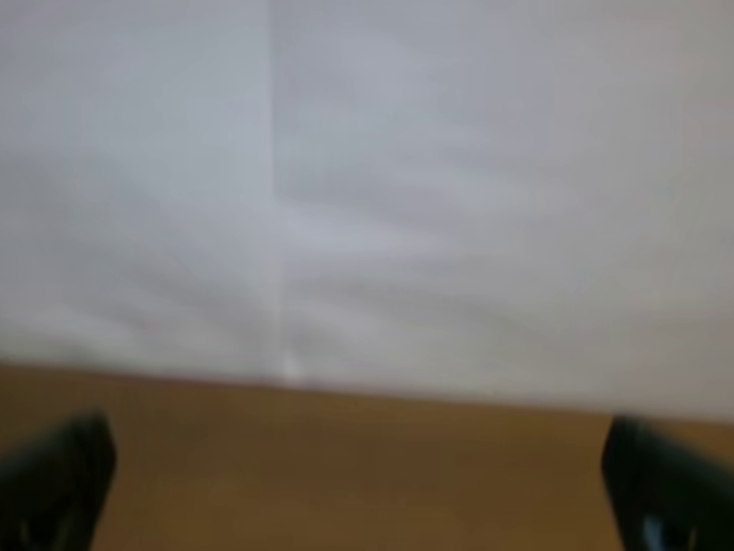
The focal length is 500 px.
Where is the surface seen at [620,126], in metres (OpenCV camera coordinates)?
(0.256, -0.151, 0.510)

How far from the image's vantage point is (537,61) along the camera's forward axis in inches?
19.58

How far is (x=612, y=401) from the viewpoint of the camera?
629 mm

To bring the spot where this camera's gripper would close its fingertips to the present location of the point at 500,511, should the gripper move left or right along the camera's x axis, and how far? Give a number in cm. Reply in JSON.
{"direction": "right", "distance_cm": 13.7}

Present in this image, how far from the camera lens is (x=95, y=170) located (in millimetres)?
604

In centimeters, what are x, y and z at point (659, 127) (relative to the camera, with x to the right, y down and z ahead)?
(29.4, -14.8, 50.5)

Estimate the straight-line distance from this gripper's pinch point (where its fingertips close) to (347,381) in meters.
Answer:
0.583

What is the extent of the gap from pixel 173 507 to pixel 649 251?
22.71 inches

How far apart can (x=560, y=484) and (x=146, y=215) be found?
0.578 metres

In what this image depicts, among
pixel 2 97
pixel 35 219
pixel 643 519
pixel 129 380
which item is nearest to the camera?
pixel 643 519

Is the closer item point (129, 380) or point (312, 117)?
point (312, 117)

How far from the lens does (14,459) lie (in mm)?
75

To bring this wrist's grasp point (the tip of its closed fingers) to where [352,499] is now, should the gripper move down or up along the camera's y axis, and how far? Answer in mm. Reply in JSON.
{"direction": "down", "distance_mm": 204}

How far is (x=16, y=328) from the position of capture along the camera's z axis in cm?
71.5

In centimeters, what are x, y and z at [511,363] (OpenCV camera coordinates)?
(18.1, 11.0, 62.8)

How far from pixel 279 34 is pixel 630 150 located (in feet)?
1.257

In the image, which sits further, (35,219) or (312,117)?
(35,219)

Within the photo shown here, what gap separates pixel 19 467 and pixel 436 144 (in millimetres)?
512

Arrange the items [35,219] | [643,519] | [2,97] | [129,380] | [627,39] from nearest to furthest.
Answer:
[643,519] < [627,39] < [2,97] < [35,219] < [129,380]

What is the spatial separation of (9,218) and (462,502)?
663 mm

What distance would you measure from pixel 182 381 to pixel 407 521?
1.272ft

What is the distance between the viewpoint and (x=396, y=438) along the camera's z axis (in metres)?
0.608

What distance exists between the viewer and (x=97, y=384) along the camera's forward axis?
0.710m

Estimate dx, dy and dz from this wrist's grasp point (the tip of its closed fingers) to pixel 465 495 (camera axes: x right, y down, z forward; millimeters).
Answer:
(105, 202, 429)

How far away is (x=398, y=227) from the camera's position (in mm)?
581

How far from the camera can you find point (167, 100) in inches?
22.05

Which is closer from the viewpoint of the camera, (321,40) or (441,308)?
(321,40)
